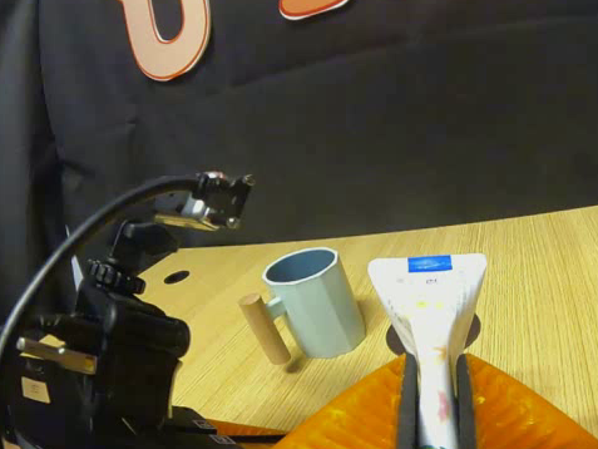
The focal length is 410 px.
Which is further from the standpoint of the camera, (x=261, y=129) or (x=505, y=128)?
(x=261, y=129)

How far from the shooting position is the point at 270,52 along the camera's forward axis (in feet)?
1.700

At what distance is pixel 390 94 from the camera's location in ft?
1.523

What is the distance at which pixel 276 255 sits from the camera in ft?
2.054

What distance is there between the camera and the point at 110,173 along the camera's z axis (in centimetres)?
85.3

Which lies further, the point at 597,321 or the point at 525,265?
the point at 525,265

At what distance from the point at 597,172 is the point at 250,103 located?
1.635 ft

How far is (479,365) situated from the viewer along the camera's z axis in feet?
0.402

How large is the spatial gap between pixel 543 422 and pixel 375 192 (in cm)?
48.8

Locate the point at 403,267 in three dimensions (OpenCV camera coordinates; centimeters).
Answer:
(4.3, 2.1, 16.5)

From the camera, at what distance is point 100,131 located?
2.740 feet

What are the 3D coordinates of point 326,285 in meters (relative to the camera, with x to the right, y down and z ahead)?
(0.020, 0.055, 0.317)

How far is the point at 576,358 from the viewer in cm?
21.9

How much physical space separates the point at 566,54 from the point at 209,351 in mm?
540

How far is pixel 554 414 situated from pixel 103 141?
0.957m

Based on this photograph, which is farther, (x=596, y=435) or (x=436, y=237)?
(x=436, y=237)

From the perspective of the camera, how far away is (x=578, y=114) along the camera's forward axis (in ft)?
1.174

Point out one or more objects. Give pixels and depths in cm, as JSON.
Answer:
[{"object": "white toothpaste tube", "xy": [429, 311], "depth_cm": 14.3}, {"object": "cup", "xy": [311, 304], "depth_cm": 31.7}]
